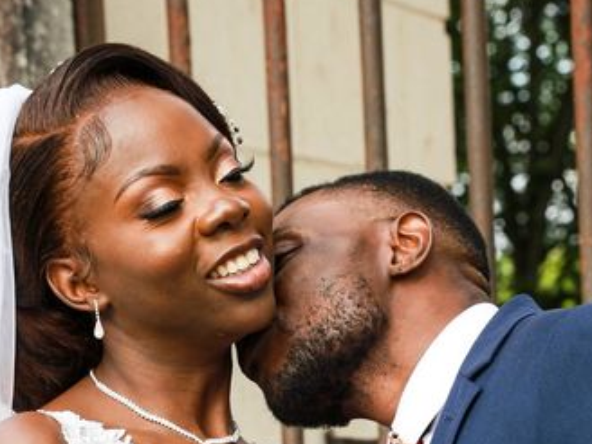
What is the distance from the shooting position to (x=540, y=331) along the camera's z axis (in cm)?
220

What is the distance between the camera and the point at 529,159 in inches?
610

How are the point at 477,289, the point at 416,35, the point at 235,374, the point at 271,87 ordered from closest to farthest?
the point at 477,289 → the point at 271,87 → the point at 235,374 → the point at 416,35

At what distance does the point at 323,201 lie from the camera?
2.55m

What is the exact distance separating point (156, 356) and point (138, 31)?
49.8 inches

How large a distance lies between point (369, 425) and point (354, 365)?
1846 millimetres

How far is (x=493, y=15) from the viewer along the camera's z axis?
51.9 ft

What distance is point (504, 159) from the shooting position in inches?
612

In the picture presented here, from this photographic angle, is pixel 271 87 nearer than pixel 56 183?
No

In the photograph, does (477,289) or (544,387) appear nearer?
(544,387)

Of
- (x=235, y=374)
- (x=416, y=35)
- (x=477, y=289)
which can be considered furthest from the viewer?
(x=416, y=35)

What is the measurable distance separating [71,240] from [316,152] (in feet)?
6.64

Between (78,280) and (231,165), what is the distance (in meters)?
0.28

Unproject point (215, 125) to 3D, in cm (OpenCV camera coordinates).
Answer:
(-13, -15, 252)

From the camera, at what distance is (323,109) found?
14.3ft

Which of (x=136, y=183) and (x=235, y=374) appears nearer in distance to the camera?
(x=136, y=183)

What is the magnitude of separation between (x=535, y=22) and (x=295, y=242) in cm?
1356

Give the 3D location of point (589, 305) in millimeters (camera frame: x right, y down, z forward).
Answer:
(392, 112, 2138)

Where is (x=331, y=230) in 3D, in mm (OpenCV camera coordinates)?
(55, 13, 2514)

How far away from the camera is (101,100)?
2.35 m

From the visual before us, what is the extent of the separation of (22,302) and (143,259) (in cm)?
28

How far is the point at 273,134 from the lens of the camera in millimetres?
3017

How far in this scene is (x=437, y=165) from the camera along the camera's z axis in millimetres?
4986
